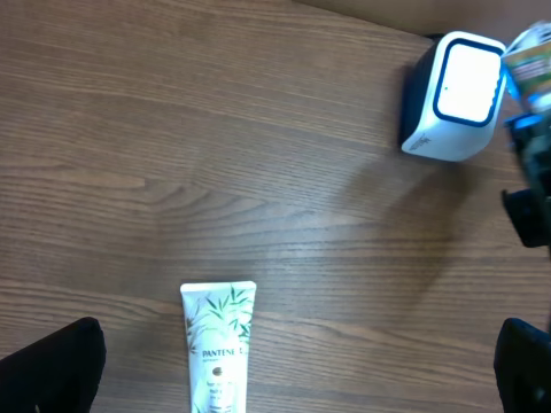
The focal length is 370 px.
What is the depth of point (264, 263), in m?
0.41
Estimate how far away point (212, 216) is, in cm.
40.5
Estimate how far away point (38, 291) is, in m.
0.36
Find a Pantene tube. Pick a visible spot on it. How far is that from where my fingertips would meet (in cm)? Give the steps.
Where the fingertips would meet: pixel (290, 339), depth: about 9.5 cm
Pantene tube: pixel (216, 302), depth: about 38.4 cm
Ahead = object depth - fingertip depth = 38.4 - 9.5 = 28.9 cm
Right of the fingertips: about -7.9 cm
Down from the fingertips: about 6.4 cm
Straight-line distance = sqrt(ahead^2 + right^2 + down^2) = sqrt(28.9^2 + (-7.9)^2 + 6.4^2) = 30.6 cm
